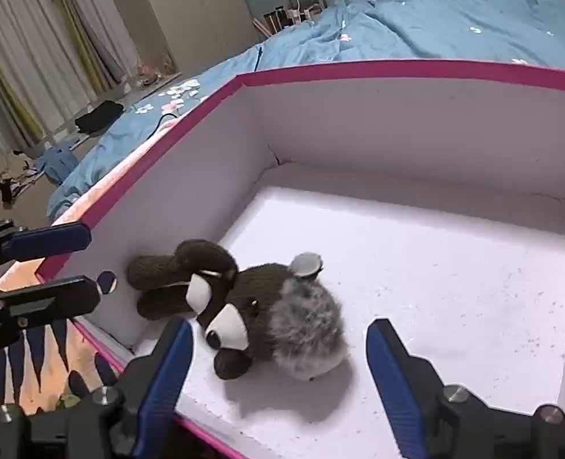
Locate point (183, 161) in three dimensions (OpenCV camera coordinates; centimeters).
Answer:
(-7.8, -5.4, 26.7)

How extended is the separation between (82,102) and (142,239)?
245.0 cm

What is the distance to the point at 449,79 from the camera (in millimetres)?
189

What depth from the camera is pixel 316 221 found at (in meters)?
0.280

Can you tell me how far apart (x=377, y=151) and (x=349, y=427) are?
8.01 inches

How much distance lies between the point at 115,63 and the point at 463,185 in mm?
2595

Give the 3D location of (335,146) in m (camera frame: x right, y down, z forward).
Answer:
(0.045, -0.071, 0.296)

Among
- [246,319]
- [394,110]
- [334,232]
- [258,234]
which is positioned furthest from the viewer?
[258,234]

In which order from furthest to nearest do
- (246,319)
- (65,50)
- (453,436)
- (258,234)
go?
(65,50) → (258,234) → (246,319) → (453,436)

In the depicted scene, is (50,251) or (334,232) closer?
(50,251)

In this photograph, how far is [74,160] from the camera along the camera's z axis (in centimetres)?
179.3

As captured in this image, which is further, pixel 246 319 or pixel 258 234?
pixel 258 234

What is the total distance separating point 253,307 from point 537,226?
0.198m

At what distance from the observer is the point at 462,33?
2.650ft

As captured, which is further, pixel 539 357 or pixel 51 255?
pixel 51 255

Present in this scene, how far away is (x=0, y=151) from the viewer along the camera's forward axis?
1701 millimetres

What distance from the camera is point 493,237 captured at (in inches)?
8.25

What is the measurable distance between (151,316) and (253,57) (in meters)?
1.088

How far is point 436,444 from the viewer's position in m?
0.060

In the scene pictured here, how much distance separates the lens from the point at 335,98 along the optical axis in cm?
25.5

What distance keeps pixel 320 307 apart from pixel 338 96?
0.165 m

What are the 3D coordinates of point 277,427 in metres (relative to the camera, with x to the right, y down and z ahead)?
(-0.003, 0.110, 0.174)

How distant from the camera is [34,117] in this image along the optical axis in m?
1.853
